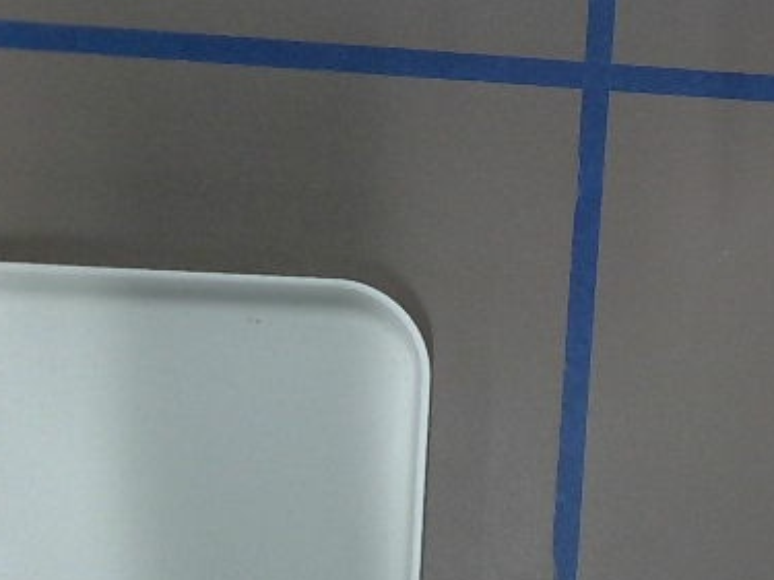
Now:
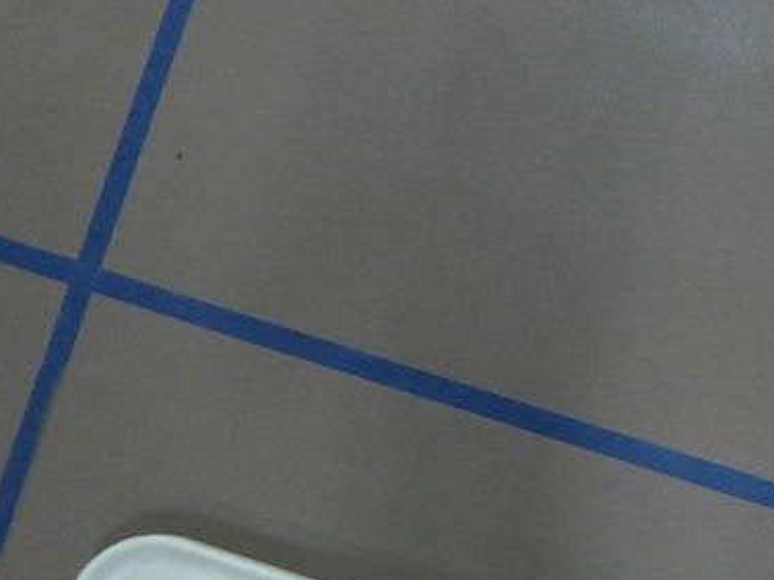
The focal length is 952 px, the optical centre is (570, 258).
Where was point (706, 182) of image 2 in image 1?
out of view
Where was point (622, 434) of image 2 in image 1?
[101, 26]
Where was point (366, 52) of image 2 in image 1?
out of view
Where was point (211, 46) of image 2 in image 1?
out of view
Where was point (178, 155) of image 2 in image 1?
out of view
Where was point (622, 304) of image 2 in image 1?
out of view
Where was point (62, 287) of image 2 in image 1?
out of view
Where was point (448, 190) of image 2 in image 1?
out of view
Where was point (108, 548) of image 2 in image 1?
out of view
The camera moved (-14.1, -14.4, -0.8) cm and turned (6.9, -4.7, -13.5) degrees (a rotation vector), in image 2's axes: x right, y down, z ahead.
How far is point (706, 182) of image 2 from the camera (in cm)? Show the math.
Match in image 1: out of view, so can't triangulate
Depth by eye ≈ 37.6 cm
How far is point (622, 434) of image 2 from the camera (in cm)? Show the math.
Match in image 1: (101, 26)
Lens distortion: small
With the camera's turn undone = (101, 26) rotated by (-6.9, 4.7, 13.5) degrees = (254, 62)
Parallax in y = 62 - 434 = -372 px
Pixels from centre = 62 - 258 = -196 px
Depth = (focal length × move down - pixels from centre × move ahead) / parallax = (952 × (-14.4) - (-196) × (-0.8)) / (-372) = (-13708.8 - 156.8) / (-372) = -13865.6 / (-372) = 37.3 cm
